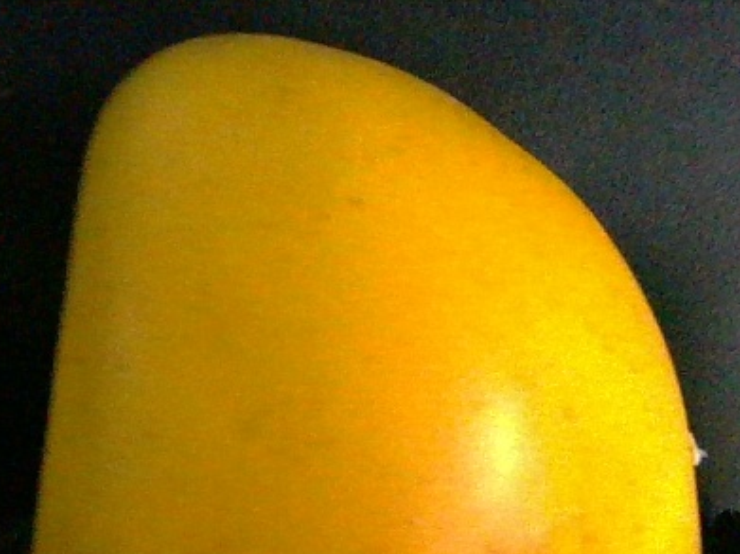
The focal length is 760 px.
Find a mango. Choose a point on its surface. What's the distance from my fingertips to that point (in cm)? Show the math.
Where the fingertips would meet: at (392, 534), depth ≈ 10.0 cm
Mango: at (352, 450), depth ≈ 5.9 cm
Forward = object depth - fingertip depth = 5.9 - 10.0 = -4.1 cm
Right of the fingertips ≈ -0.6 cm
Down from the fingertips ≈ -1.6 cm
Straight-line distance = √(forward² + right² + down²) = √((-4.1)² + (-0.6)² + (-1.6)²) = 4.4 cm
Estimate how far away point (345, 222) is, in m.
0.061
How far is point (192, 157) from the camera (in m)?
0.063
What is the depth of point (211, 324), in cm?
5.9
